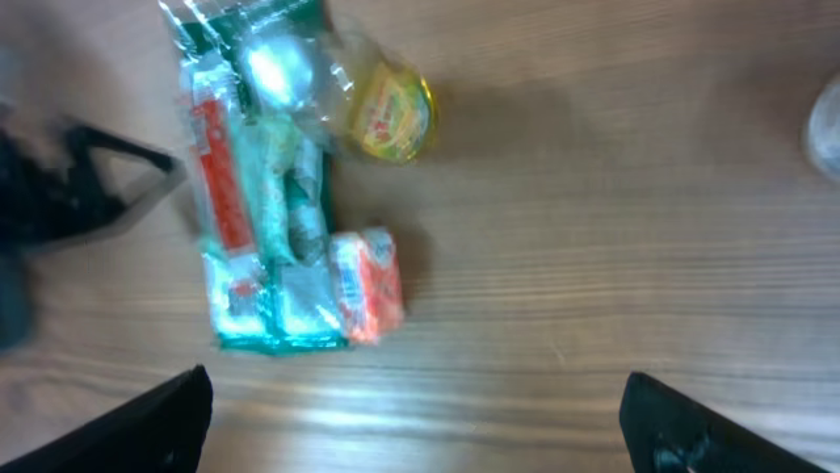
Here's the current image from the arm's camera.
Own-frame vertical end effector shift toward the bottle at pixel column 324, row 78: up
the bottle at pixel column 324, row 78 lateral position vs fingertips: 4cm to the left
the bottle at pixel column 324, row 78 ahead of fingertips along the tool axis: 12cm
